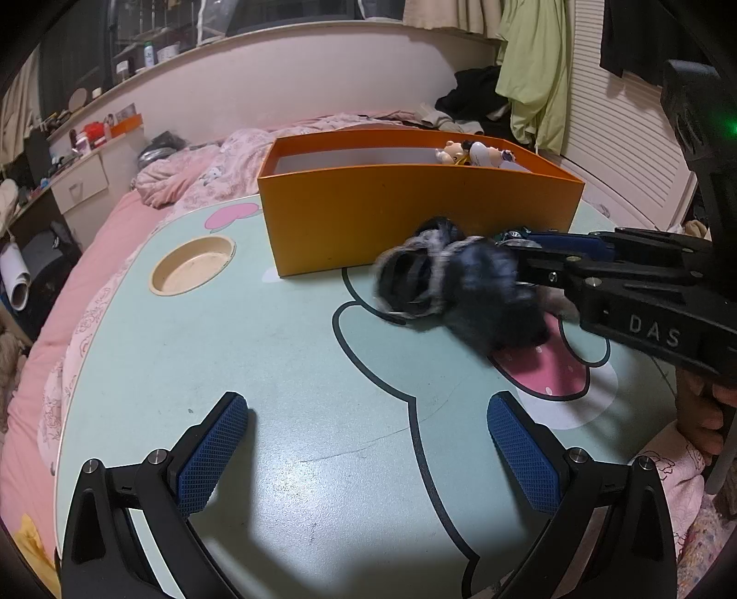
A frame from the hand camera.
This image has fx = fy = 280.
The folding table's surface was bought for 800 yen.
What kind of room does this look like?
A cluttered bedroom
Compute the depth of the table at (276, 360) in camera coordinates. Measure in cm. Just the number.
13.2
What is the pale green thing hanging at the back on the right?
It looks like a piece of clothing or cloth hanging up.
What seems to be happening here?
Moving a soft item with a gripper
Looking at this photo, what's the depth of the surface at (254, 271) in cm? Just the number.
18.1
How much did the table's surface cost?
It cost 800 yen.
